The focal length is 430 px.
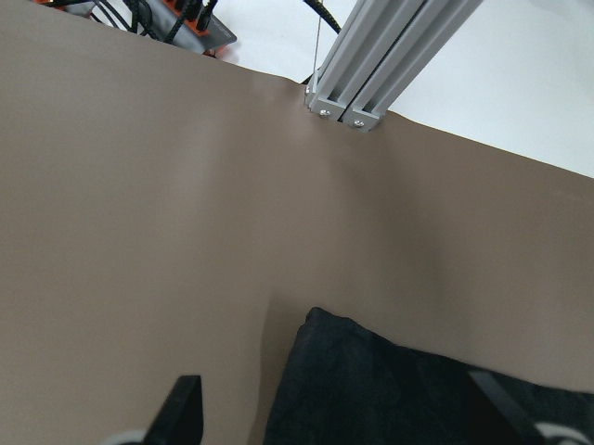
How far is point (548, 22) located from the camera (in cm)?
72.6

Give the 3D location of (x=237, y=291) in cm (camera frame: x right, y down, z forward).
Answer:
(-4.3, 4.8, 31.1)

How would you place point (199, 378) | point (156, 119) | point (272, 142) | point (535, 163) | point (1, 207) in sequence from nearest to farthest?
point (199, 378)
point (1, 207)
point (156, 119)
point (272, 142)
point (535, 163)

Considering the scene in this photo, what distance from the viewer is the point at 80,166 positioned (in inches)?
12.23

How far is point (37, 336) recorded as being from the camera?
0.850 feet

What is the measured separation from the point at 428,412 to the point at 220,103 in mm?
295

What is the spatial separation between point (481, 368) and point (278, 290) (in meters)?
0.178

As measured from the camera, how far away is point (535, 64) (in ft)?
2.157

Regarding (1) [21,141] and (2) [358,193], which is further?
(2) [358,193]

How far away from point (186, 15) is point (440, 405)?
408 mm

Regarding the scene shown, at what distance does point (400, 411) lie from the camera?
313 mm

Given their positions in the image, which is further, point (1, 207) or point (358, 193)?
point (358, 193)

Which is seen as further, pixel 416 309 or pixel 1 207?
pixel 416 309

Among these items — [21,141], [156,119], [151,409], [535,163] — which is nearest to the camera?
[151,409]

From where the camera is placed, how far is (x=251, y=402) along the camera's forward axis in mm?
283

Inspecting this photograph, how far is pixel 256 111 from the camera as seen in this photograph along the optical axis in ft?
1.232

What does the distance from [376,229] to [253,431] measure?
7.32 inches

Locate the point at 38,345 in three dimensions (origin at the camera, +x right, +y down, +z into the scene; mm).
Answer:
(-155, 72, 257)

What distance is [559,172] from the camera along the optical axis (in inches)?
17.93

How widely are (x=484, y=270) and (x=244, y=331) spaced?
0.227m

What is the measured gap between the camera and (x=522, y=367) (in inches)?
14.28

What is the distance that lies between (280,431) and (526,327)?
0.239 meters

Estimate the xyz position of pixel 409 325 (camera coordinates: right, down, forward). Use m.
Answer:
(0.090, 0.081, 0.345)
